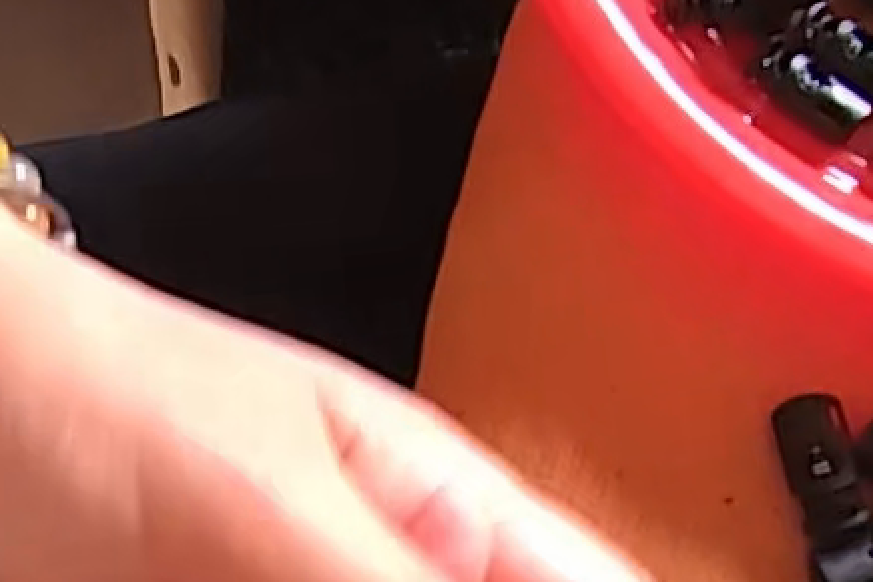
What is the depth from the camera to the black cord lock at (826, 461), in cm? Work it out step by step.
Opposite edges: (801, 394), (839, 545)
True span across the view ≈ 3.0 cm
Span in the image = √((839 − 801)² + (545 − 394)²) = 156 px
Focal length ≈ 1250 px
Distance = focal length × true span ÷ span in the image = 1250 × 3.0 ÷ 156 = 24.0 cm
